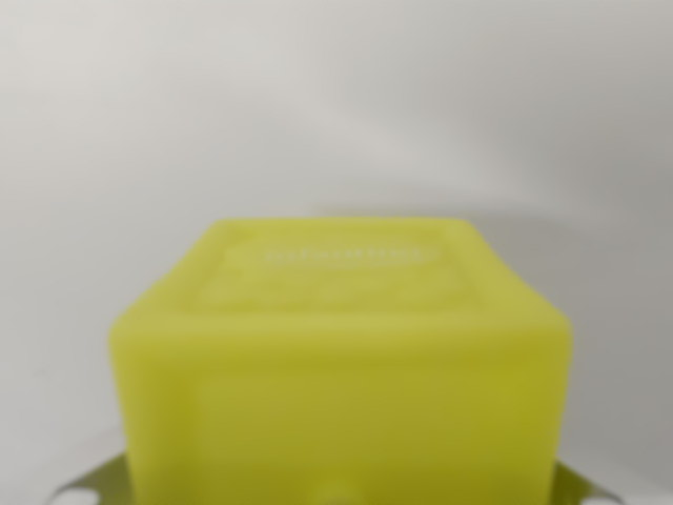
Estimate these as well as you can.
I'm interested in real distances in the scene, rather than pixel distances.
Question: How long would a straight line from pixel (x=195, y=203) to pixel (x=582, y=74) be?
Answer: 0.104 m

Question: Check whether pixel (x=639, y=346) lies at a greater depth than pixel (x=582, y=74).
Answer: Yes

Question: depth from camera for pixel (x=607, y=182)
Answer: 0.141 m

